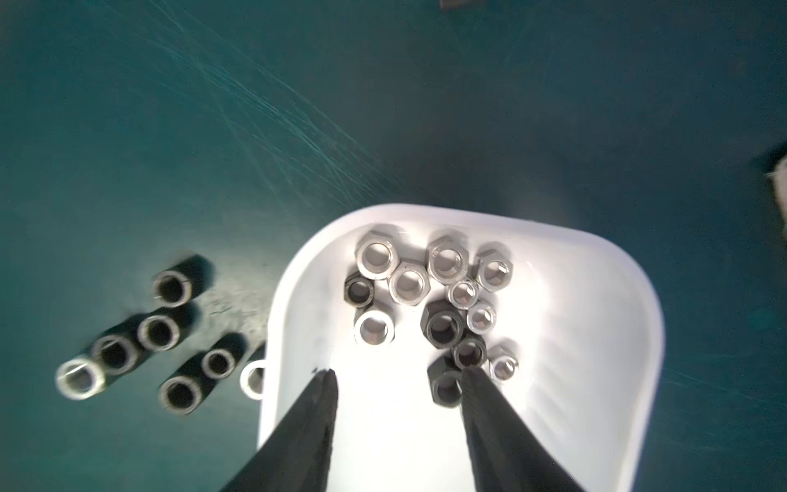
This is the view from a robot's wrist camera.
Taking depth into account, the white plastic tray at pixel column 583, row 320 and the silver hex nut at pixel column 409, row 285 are 0.101 m apart.
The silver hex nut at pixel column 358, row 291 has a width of 0.017 m.
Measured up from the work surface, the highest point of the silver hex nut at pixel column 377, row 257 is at 0.015 m.
